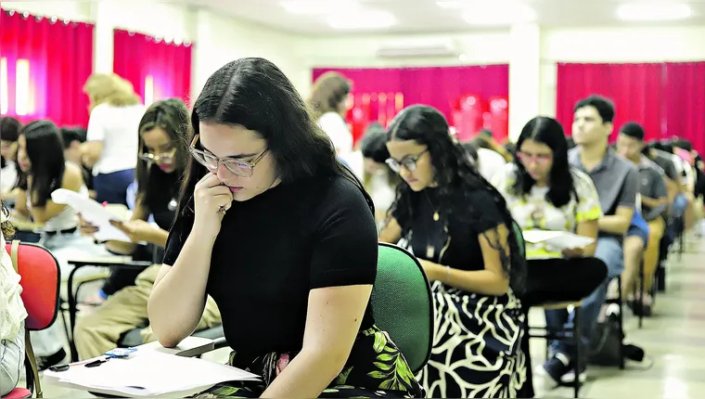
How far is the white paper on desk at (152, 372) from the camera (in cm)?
132.9
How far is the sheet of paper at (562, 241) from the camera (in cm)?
294.5
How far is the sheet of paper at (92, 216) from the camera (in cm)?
291.2
